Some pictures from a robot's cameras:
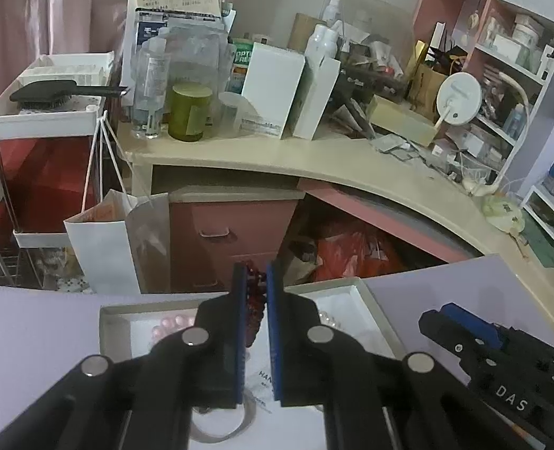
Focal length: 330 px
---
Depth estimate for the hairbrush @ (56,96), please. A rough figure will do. 42 cm.
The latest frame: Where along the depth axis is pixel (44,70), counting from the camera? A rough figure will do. 49 cm.
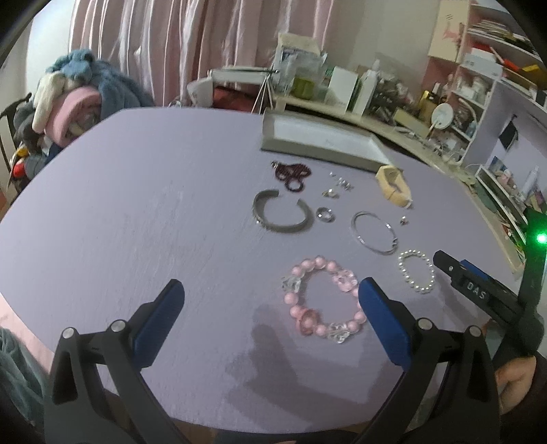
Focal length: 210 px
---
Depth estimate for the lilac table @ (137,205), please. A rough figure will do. 22 cm.
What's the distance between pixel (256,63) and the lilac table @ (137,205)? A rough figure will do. 105 cm.
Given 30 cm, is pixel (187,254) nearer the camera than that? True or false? True.
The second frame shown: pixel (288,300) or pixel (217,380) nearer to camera Pixel (217,380).
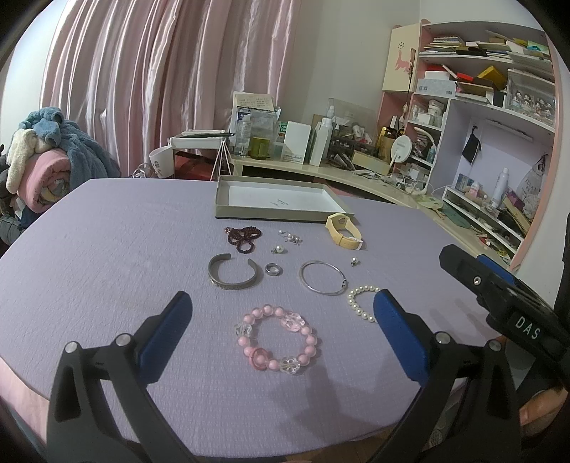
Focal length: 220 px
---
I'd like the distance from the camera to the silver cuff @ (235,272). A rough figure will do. 29 cm.
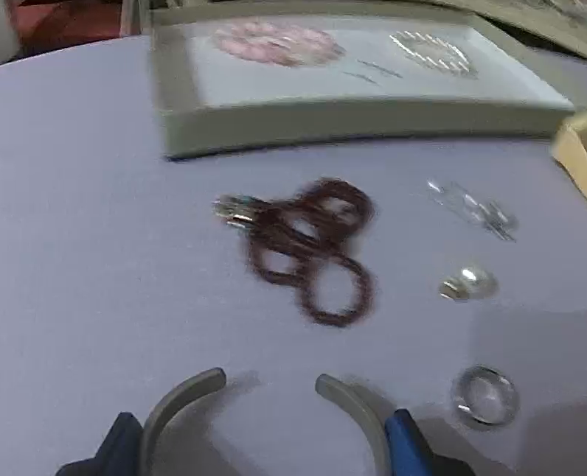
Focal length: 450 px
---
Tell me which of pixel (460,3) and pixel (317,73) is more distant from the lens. Pixel (460,3).
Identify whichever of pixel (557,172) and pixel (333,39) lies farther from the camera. Pixel (333,39).
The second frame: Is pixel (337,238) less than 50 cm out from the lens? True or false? True.
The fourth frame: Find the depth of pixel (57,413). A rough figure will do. 12 cm.
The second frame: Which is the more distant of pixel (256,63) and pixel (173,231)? Pixel (256,63).
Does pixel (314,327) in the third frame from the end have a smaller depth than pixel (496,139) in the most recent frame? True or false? True.
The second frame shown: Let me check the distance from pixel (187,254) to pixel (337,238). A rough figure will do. 17 cm.
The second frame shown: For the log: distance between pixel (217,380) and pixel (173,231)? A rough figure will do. 15 cm.
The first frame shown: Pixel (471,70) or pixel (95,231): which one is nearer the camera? Pixel (95,231).
